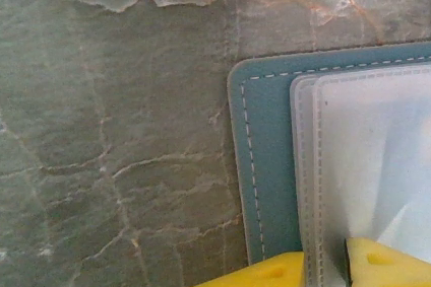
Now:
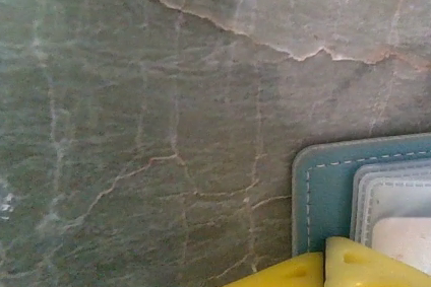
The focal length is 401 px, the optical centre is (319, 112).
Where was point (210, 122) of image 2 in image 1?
[35, 89]
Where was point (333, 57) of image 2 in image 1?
[158, 3]
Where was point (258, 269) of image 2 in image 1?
[141, 244]
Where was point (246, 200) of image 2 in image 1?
[103, 169]
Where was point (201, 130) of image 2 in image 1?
[27, 99]
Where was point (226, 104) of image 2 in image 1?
[47, 69]
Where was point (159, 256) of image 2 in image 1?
[19, 240]
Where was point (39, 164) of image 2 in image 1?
out of view
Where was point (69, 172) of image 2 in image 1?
out of view
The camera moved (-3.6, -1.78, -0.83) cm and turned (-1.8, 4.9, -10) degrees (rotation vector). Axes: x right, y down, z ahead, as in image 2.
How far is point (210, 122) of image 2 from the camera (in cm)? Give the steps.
Same point in image 1: (35, 89)
Lens distortion: small
Corrected for the turn = (35, 89) rotated by (1.8, -4.9, 10) degrees = (-11, 19)
Shift in x = -11 - 210 = -221 px
Pixels from centre = -11 - 319 = -330 px
Depth = (focal length * move right - pixels from centre * move ahead) / shift = (401 * (-3.6) - (-330) * (-0.83)) / (-221) = (-1443.6 - 273.9) / (-221) = -1717.5 / (-221) = 7.8 cm
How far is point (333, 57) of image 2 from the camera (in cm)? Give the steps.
Same point in image 1: (158, 3)
Lens distortion: small
Corrected for the turn = (158, 3) rotated by (1.8, -4.9, 10) degrees = (139, -46)
Shift in x = 139 - 333 = -194 px
Pixels from centre = 139 - 319 = -180 px
Depth = (focal length * move right - pixels from centre * move ahead) / shift = (401 * (-3.6) - (-180) * (-0.83)) / (-194) = (-1443.6 - 149.4) / (-194) = -1593 / (-194) = 8.2 cm
